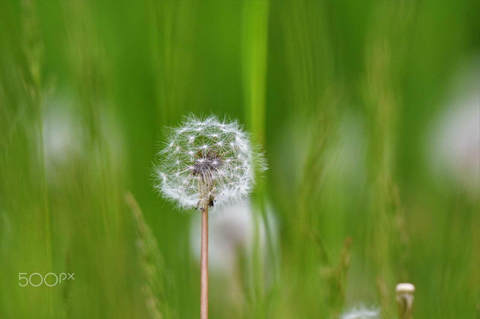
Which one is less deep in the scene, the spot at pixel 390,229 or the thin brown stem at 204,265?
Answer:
the thin brown stem at 204,265
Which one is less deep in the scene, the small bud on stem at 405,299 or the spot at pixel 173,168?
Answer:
the small bud on stem at 405,299
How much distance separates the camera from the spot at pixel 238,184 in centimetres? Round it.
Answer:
24 cm
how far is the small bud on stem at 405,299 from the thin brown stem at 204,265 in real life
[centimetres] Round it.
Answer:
8 cm
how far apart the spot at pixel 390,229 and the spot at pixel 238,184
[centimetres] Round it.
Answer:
11 cm
